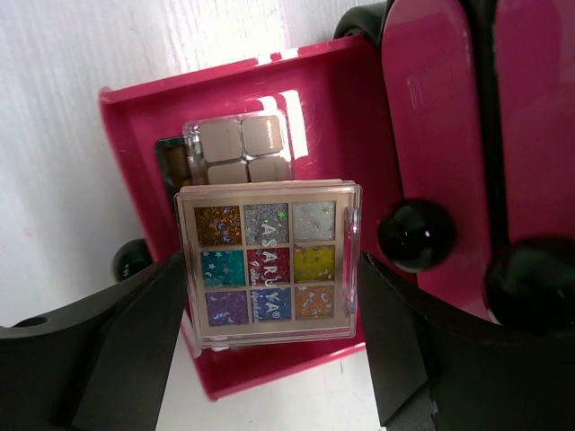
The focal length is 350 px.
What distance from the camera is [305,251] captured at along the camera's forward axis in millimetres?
144

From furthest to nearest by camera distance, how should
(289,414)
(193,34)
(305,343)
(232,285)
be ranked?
(289,414) → (305,343) → (193,34) → (232,285)

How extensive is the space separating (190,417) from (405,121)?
0.763 feet

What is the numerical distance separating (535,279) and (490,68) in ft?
0.184

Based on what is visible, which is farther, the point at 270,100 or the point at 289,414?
the point at 289,414

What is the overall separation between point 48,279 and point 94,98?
10.5 cm

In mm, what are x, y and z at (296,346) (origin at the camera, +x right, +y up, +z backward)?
(5, -77, -215)

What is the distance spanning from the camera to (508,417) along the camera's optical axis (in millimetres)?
53

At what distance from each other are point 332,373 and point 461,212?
184 millimetres

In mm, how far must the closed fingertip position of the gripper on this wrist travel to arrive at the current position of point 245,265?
12

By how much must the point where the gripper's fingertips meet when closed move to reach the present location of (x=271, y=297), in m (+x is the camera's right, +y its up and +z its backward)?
(0.000, -0.016, 0.000)

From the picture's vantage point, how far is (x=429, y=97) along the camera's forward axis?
0.389ft

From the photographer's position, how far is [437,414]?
7.3 centimetres

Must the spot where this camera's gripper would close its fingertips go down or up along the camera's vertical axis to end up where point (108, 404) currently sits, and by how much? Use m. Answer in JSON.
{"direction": "down", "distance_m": 0.027}

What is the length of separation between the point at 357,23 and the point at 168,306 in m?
0.145

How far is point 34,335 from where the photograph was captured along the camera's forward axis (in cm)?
6.1

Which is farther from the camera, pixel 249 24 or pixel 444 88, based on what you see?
pixel 249 24

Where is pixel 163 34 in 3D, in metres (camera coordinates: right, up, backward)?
(-0.066, 0.099, -0.185)

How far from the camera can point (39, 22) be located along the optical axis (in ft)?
0.561

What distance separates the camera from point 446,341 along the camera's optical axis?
6.6cm

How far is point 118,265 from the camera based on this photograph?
0.178 metres

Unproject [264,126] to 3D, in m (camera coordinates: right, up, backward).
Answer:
(-0.011, 0.047, -0.174)

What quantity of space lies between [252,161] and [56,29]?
118 mm

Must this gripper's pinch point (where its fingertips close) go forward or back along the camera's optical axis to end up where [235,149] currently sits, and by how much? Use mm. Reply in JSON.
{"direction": "forward", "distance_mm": 24}

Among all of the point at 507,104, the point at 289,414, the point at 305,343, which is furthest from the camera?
the point at 289,414

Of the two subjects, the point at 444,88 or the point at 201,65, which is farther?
the point at 201,65

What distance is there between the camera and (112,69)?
18.3 cm
